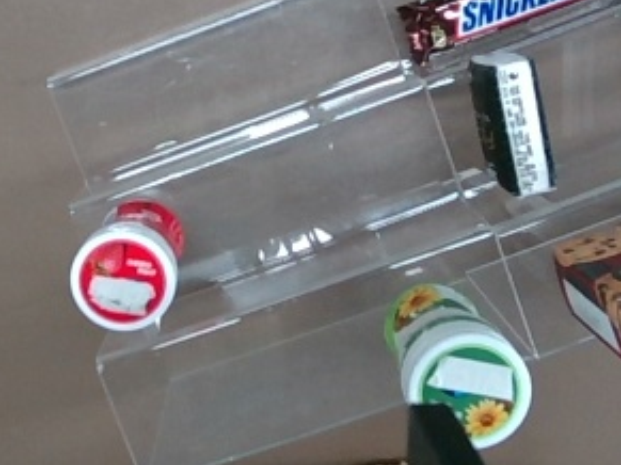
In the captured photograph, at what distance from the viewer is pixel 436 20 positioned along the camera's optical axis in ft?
1.580

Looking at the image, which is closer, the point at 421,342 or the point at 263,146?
the point at 421,342

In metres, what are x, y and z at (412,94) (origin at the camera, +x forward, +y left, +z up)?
(0.576, -0.069, 0.093)

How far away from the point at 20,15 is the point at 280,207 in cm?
22.2

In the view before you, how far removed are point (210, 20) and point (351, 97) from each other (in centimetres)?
10.8

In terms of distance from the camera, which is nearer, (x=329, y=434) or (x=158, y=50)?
(x=158, y=50)

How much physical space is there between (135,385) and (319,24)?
0.265 metres

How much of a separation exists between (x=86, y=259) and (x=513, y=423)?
8.21 inches

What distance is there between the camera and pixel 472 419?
0.373 m

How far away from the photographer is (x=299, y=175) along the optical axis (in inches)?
23.11

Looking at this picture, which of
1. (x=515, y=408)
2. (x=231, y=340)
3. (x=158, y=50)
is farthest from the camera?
(x=231, y=340)

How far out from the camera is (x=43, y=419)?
62.3 cm

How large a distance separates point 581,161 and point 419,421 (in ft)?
1.604

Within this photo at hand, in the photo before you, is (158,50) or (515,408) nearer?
(515,408)

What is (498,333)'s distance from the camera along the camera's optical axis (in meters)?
0.368

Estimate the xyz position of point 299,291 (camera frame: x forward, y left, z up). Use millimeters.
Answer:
(561, 7, -37)

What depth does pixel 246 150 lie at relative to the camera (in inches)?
22.67

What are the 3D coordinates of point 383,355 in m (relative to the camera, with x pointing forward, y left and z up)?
(0.535, -0.043, -0.073)

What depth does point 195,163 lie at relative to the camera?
574 millimetres

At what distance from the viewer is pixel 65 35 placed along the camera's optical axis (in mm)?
552

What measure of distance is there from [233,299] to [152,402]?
86 mm

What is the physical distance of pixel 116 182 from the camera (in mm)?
574

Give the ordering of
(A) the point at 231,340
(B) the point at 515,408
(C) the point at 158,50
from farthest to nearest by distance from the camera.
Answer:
(A) the point at 231,340
(C) the point at 158,50
(B) the point at 515,408
